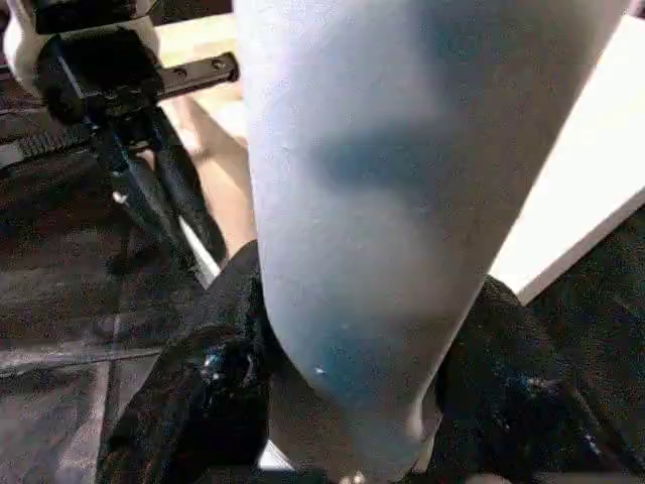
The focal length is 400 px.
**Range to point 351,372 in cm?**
6.7cm.

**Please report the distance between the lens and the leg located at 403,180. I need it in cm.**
4.6cm.

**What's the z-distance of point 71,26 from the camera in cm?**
16.9cm.

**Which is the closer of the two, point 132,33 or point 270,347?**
Point 270,347.

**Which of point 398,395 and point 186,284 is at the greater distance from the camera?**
Point 186,284.

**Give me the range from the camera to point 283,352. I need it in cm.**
7.2cm.

